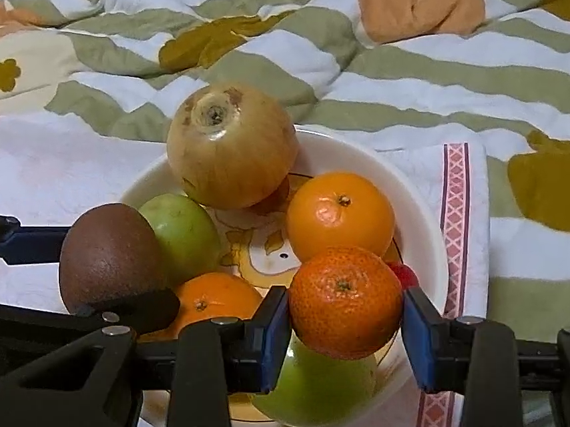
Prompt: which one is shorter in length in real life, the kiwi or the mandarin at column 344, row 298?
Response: the mandarin

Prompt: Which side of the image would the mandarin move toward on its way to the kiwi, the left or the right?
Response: left

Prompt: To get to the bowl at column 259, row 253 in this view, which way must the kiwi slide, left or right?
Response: right

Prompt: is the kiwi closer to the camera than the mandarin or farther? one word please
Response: farther

